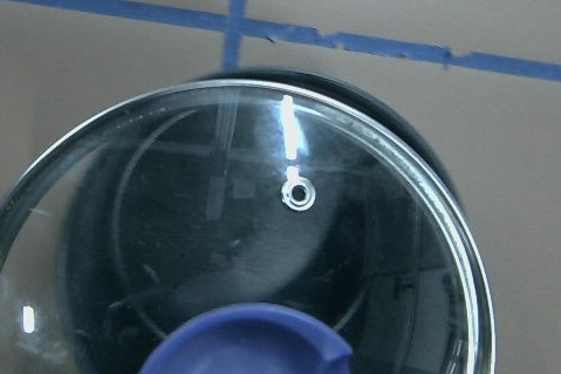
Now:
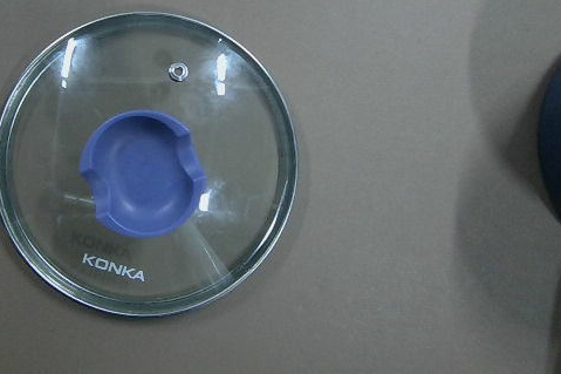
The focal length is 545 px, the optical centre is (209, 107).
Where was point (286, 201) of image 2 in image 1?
out of view
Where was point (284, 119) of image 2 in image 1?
out of view
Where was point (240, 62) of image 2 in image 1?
out of view
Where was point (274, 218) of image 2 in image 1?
out of view
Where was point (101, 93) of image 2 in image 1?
out of view
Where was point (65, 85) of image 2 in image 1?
out of view
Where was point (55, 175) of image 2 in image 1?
out of view
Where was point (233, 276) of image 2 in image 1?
out of view
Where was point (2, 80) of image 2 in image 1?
out of view
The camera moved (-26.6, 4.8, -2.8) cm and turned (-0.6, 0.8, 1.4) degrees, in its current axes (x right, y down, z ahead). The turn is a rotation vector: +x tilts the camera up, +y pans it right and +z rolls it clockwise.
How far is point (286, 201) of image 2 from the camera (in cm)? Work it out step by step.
In image 1: out of view, so can't triangulate
Depth ≈ 32.4 cm
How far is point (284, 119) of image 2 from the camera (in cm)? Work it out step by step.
In image 1: out of view, so can't triangulate
Depth ≈ 32.3 cm
